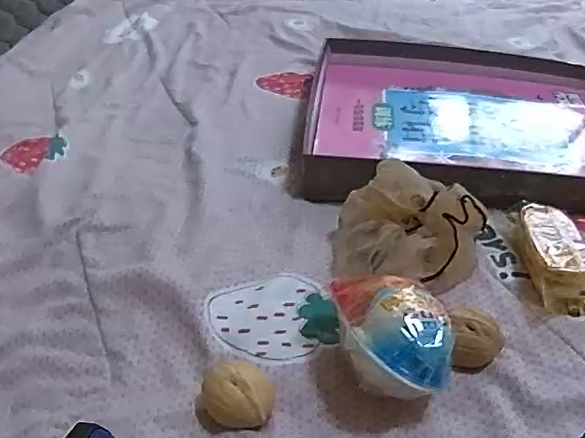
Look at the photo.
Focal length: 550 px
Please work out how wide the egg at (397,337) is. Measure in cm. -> ~5.1 centimeters
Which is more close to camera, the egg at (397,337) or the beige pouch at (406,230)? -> the egg
